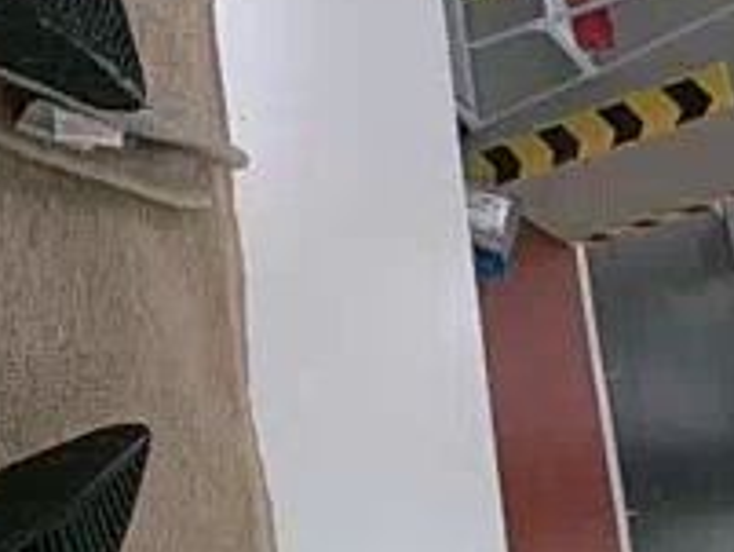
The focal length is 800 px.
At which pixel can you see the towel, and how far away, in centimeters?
(1, 305), 23.4 centimeters

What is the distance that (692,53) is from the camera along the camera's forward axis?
79.25 inches

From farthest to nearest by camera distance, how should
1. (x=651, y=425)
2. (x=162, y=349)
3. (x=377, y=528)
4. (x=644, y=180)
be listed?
(x=651, y=425) > (x=644, y=180) > (x=377, y=528) > (x=162, y=349)

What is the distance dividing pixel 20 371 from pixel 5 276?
0.03 meters

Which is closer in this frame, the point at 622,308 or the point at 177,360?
the point at 177,360

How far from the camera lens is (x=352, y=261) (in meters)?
0.40

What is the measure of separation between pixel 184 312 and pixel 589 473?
2.64 m

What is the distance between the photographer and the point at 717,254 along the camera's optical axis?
5733 millimetres

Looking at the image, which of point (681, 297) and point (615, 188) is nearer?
point (615, 188)

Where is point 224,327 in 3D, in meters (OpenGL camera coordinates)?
(-0.051, -0.019, -0.296)

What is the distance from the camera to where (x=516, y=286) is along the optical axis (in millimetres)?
2574

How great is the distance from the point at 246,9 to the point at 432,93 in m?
0.17

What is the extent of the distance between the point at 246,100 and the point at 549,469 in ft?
7.42

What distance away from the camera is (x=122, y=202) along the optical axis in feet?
0.90

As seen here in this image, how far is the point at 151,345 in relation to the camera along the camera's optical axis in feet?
0.89

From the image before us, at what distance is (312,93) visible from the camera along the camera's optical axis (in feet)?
1.34

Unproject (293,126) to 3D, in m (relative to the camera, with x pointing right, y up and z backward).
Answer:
(-0.035, 0.073, -0.390)

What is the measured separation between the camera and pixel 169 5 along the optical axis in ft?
0.99
